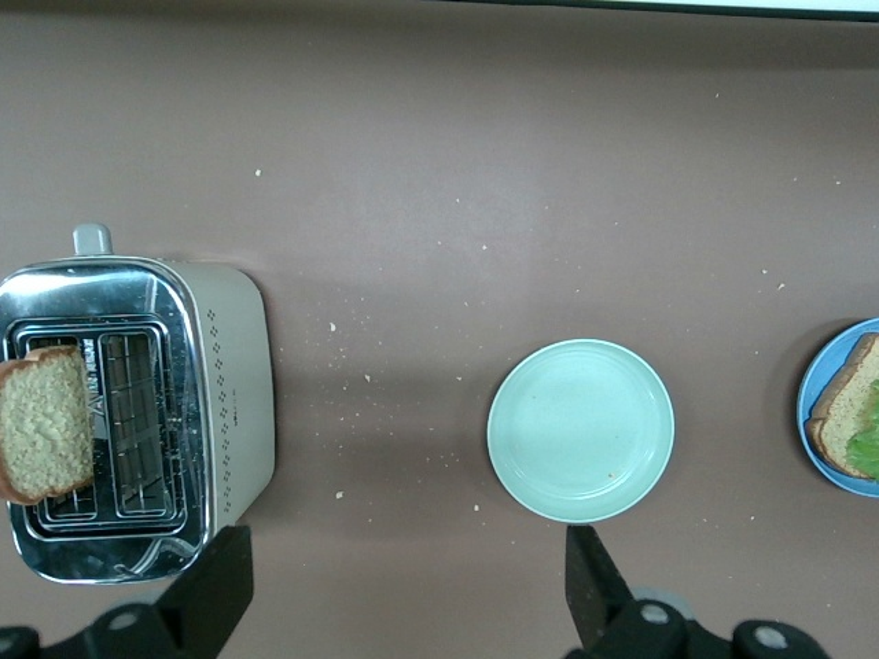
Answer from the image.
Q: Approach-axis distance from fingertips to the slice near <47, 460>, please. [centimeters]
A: About 20.6 cm
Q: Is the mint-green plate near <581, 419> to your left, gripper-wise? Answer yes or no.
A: No
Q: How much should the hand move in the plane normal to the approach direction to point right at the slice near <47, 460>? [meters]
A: 0.271 m left, 0.045 m down
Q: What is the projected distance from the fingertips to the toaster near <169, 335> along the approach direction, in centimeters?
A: About 22.4 cm
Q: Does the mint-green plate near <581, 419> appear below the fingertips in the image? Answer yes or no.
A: No
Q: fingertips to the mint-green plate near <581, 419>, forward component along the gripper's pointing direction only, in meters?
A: About 0.407 m
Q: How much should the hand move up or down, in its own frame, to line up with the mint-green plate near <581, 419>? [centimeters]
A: 6.5 cm down
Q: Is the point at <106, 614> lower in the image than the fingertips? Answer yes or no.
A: Yes
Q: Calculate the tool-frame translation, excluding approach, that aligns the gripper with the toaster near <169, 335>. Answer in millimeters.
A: 189 mm left, 42 mm up
